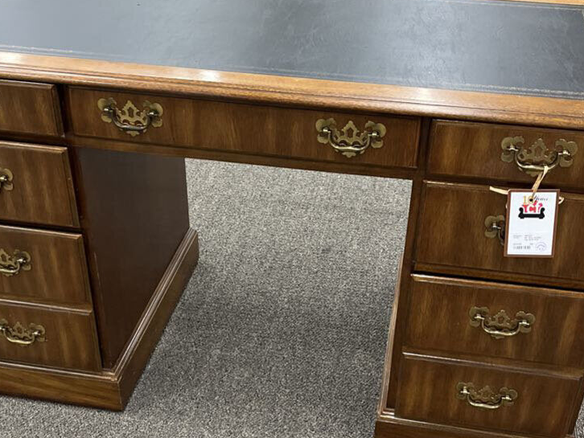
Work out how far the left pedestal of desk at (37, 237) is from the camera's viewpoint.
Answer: 227 centimetres
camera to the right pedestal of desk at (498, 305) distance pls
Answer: 216 centimetres
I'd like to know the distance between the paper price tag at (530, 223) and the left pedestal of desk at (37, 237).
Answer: 90 centimetres
